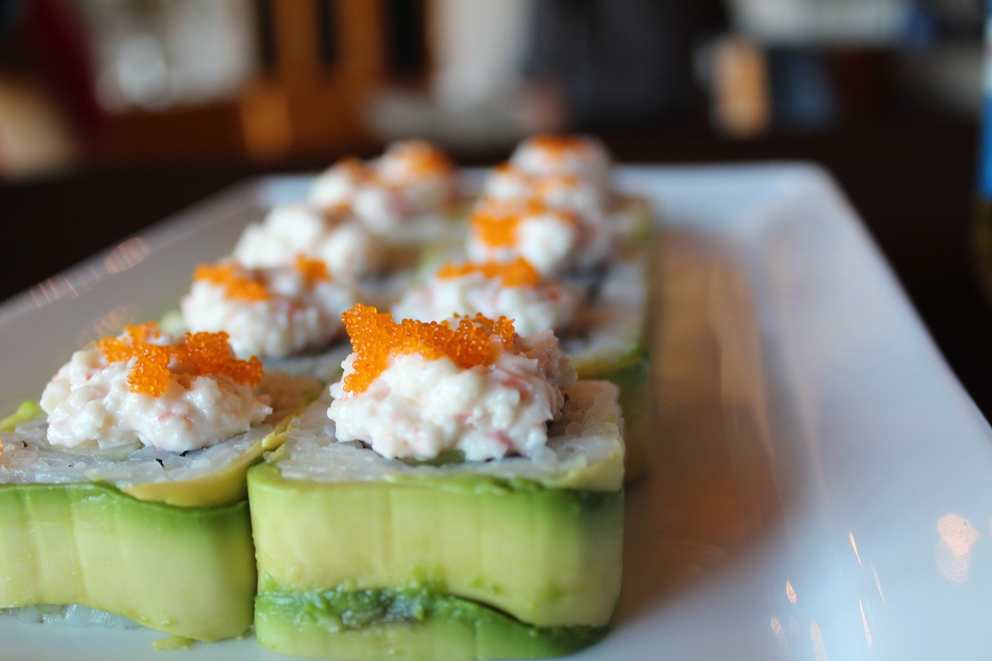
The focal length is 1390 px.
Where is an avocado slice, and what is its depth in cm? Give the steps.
Pixel: (442, 542)
Endpoints: (257, 560), (620, 527)
Apparent span = sqrt((620 - 257)^2 + (560 - 527)^2) = 364 px
Real span ≈ 4.0 cm
Distance from the camera = focal length * real span / apparent span = 1390 * 4.0 / 364 = 15.3 cm
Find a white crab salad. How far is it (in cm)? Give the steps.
Pixel: (449, 387)
Endpoints: (335, 383), (567, 387)
Apparent span = sqrt((567 - 335)^2 + (387 - 383)^2) = 232 px
Real span ≈ 2.5 cm
Distance from the camera = focal length * real span / apparent span = 1390 * 2.5 / 232 = 15.0 cm
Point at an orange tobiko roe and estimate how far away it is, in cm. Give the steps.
Pixel: (418, 339)
Endpoints: (351, 345), (514, 333)
Apparent span = sqrt((514 - 351)^2 + (345 - 333)^2) = 163 px
Real span ≈ 1.8 cm
Distance from the camera = focal length * real span / apparent span = 1390 * 1.8 / 163 = 15.3 cm
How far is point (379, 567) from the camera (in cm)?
15.4
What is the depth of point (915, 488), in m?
0.157
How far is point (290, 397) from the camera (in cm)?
17.6
